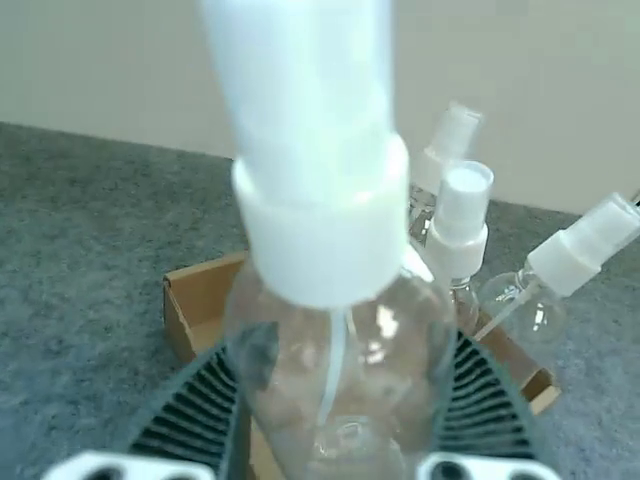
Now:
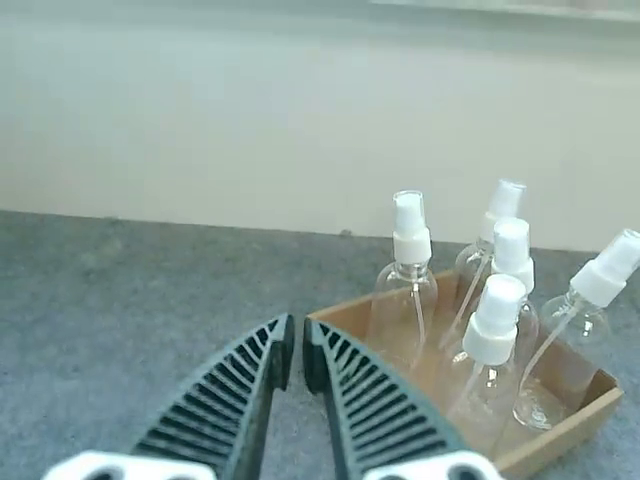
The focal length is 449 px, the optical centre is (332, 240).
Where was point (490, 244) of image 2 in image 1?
[426, 193]
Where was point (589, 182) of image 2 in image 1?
[535, 124]
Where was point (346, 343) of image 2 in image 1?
on the gripper
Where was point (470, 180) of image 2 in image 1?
[403, 107]
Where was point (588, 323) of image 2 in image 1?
[540, 313]
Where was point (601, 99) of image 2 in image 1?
[568, 21]
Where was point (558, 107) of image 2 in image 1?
[518, 24]
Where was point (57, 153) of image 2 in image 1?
out of view
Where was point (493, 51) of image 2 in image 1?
out of view
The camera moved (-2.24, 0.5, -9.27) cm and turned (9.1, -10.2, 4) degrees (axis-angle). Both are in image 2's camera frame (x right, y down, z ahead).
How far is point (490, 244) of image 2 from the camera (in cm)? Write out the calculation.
In image 1: (426, 193)
Lens distortion: small
Corrected for the turn = (426, 193) rotated by (-9.1, 10.2, -4) degrees = (512, 254)
Disparity in x = 512 - 490 = 22 px
Pixels from centre = 512 - 332 = 180 px
Depth = (focal length * move right - pixels from centre * move ahead) / disparity = (449 * (-2.24) - 180 * (-9.27)) / 22 = (-1005.76 - (-1668.6)) / 22 = 662.84 / 22 = 30.1 cm
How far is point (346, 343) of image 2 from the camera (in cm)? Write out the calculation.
In image 1: it moves with the camera, so can't triangulate
Estimated depth ~ 11.1 cm
